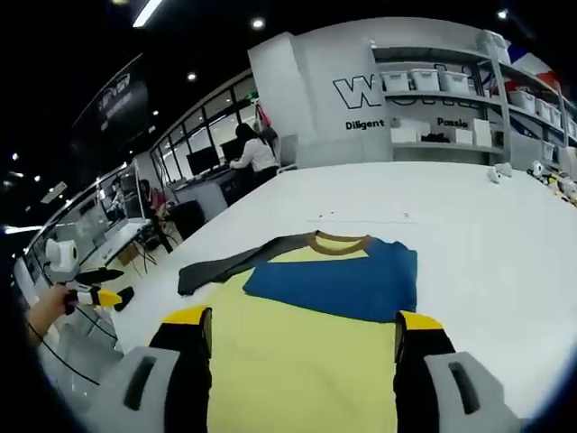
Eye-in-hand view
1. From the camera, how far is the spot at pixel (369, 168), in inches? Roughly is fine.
34
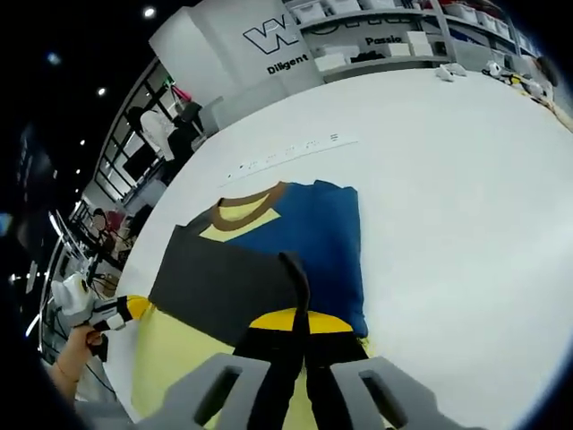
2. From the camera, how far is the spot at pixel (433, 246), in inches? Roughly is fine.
5
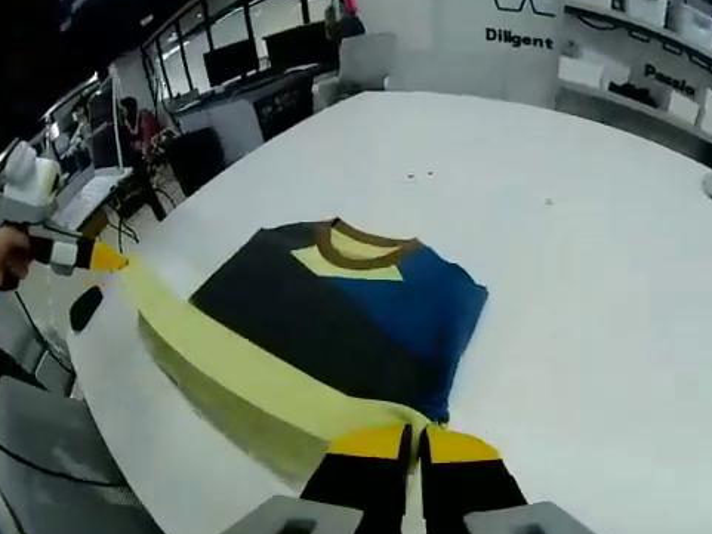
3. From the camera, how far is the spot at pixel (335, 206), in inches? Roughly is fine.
19
